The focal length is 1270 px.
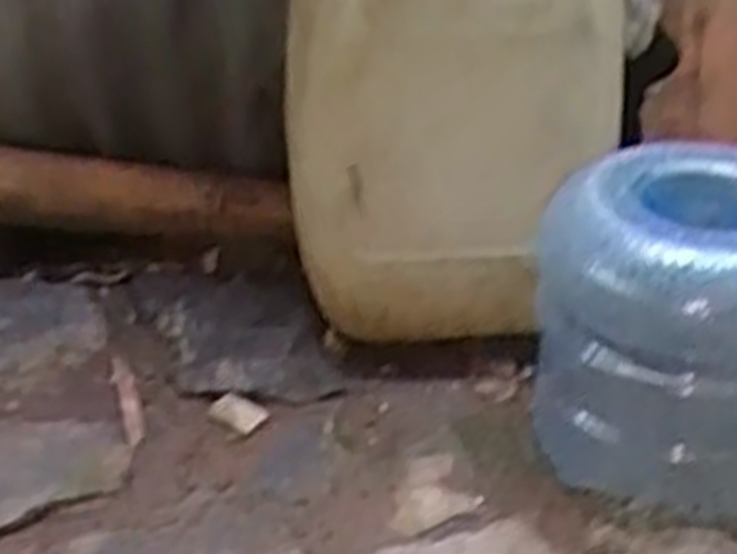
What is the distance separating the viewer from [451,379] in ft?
3.845

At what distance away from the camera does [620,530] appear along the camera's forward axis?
1003 mm

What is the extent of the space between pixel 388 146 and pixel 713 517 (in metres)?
0.403

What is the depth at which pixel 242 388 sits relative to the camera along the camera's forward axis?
1.134 m

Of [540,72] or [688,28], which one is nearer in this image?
[540,72]

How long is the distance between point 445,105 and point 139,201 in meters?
0.323

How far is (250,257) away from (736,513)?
53.3cm

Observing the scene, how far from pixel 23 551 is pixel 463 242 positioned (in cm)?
44.5

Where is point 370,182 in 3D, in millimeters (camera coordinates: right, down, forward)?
(2, -80, 1075)

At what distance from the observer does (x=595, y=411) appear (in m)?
1.038

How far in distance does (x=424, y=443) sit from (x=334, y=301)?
157 millimetres

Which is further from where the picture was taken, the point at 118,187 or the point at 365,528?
the point at 118,187

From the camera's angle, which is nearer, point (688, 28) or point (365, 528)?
point (365, 528)

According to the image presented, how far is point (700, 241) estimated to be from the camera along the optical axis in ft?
3.043

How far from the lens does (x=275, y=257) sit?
1.259m

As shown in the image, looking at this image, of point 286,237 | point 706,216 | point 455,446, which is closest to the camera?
point 706,216

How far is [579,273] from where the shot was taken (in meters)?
0.967

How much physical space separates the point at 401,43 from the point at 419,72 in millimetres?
28

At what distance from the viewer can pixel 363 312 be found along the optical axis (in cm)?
115.5

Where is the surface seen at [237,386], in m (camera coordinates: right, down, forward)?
(-0.115, 0.097, 1.132)

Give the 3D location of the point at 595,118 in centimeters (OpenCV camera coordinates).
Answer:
(20.3, -14.2, 112.6)

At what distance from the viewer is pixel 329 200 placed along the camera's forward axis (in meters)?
1.093

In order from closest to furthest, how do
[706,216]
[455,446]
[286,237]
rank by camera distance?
1. [706,216]
2. [455,446]
3. [286,237]
